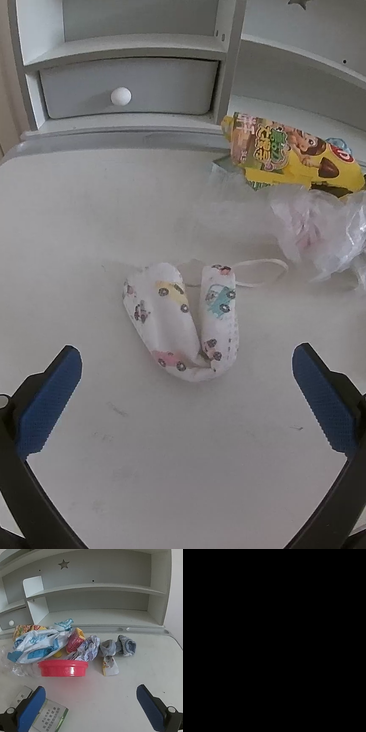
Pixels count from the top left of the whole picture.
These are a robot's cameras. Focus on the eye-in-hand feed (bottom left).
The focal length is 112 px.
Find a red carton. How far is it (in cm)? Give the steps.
Pixel: (75, 642)
Opposite edges: (67, 652), (82, 631)
Apparent size = sqrt((82 - 67)**2 + (652 - 631)**2) = 26 px
True size ~ 6.0 cm
Depth = focal length * true size / apparent size = 112 * 6.0 / 26 = 25.8 cm
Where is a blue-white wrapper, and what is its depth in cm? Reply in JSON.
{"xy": [38, 646], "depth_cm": 18.5}
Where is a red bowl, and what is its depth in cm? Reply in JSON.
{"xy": [63, 670], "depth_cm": 14.5}
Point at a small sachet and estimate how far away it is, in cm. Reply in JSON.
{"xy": [109, 666], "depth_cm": 21.0}
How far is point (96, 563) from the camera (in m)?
0.330
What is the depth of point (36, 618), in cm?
39.8
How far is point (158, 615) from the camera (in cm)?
33.8
